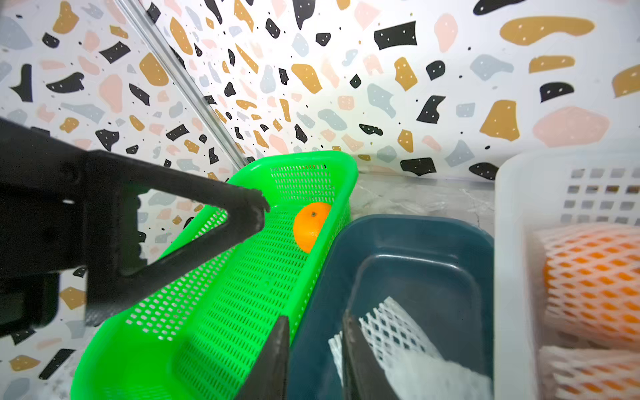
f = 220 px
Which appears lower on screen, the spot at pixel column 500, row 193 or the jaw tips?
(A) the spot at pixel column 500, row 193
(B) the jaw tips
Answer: (B) the jaw tips
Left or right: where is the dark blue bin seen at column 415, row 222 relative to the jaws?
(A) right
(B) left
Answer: (A) right
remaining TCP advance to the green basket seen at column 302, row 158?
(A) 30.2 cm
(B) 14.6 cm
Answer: (A) 30.2 cm
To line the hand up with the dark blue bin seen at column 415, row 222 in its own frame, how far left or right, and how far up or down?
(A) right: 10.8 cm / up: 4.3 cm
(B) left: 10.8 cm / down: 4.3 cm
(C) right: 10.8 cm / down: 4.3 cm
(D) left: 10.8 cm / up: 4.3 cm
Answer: (C) right: 10.8 cm / down: 4.3 cm
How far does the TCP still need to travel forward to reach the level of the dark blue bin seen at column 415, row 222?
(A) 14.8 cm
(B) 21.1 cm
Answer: (A) 14.8 cm
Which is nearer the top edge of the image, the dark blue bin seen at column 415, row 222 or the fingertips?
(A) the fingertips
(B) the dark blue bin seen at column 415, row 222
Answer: (B) the dark blue bin seen at column 415, row 222
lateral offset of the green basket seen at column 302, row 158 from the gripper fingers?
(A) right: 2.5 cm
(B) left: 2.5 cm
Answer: (B) left: 2.5 cm
